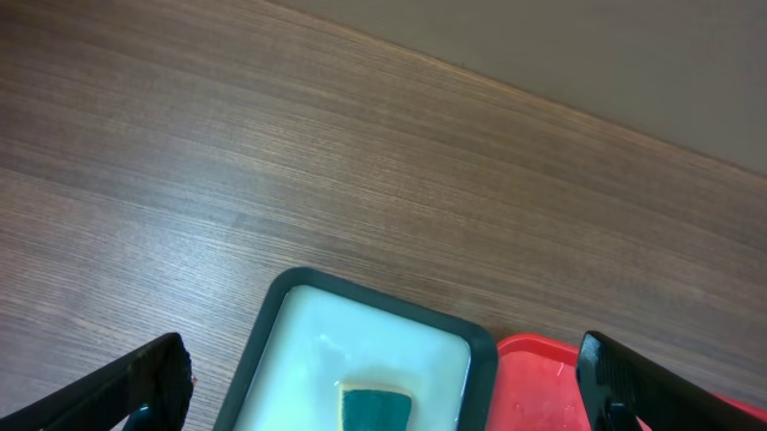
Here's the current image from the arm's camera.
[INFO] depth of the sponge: 288 mm
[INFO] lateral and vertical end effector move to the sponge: 5 mm left, 182 mm down
